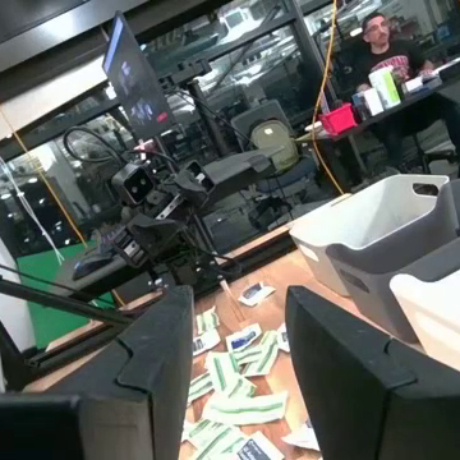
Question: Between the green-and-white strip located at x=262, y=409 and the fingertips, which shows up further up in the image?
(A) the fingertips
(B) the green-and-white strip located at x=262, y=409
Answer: (A) the fingertips

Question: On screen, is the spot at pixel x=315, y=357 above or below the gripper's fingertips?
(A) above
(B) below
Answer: (B) below

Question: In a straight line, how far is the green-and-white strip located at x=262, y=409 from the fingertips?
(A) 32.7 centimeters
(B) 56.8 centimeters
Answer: (A) 32.7 centimeters

